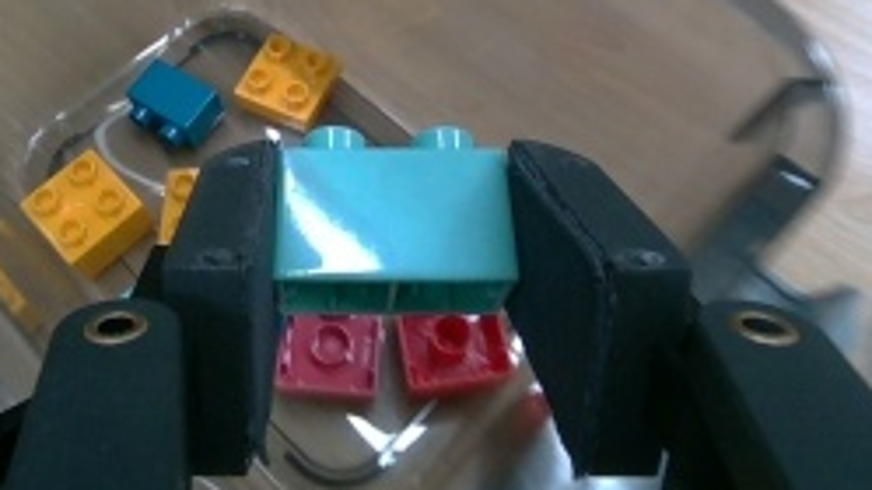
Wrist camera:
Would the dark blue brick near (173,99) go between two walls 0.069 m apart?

Yes.

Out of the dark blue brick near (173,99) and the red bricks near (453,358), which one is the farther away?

The dark blue brick is further.

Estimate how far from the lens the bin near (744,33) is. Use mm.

The depth is 157 mm.

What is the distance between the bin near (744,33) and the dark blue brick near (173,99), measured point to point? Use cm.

Just about 19.7 cm.

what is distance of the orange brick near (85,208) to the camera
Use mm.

About 261 mm from the camera.

